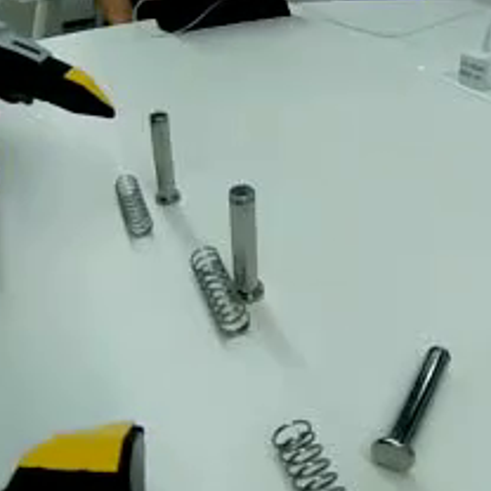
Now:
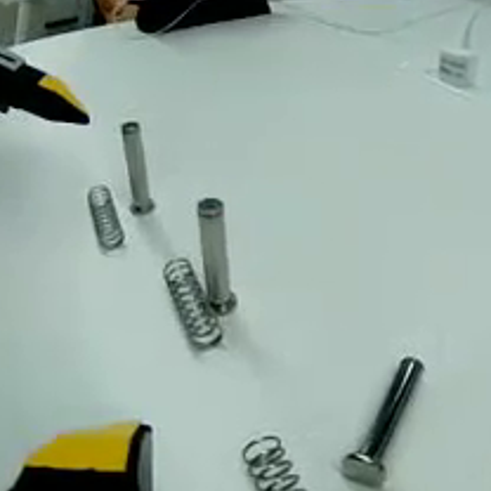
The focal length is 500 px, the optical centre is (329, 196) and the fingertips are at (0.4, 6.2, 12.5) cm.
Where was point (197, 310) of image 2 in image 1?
[225, 297]
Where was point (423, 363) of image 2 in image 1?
[450, 353]
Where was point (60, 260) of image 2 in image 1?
[79, 251]
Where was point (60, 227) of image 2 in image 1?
[80, 219]
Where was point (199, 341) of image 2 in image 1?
[226, 328]
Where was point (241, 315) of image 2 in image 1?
[268, 303]
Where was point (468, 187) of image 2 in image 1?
[488, 186]
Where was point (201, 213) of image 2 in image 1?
[232, 200]
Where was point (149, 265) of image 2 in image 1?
[177, 254]
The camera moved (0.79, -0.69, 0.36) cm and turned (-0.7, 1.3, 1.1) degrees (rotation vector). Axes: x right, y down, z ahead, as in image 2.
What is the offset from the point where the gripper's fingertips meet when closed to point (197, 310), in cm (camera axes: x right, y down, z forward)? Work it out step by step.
In image 1: (225, 297)
Lens distortion: too large to triangulate
Estimated depth ≈ 22.4 cm
Right of the camera ≈ -6.2 cm
Down from the camera ≈ 5.3 cm
From the fingertips = (right, down, depth) − fingertips = (-6.2, 5.3, 22.4) − (0.4, 6.2, 12.5) = (-6.6, -0.9, 9.9) cm
If I closed now, would that point be between the fingertips? no
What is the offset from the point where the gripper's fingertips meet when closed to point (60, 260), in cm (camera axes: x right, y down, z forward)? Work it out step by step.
In image 1: (79, 251)
Lens distortion: too large to triangulate
Estimated depth ≈ 25.1 cm
Right of the camera ≈ -15.2 cm
Down from the camera ≈ 3.6 cm
From the fingertips = (right, down, depth) − fingertips = (-15.2, 3.6, 25.1) − (0.4, 6.2, 12.5) = (-15.6, -2.6, 12.6) cm
If I closed now, would that point be between the fingertips? no
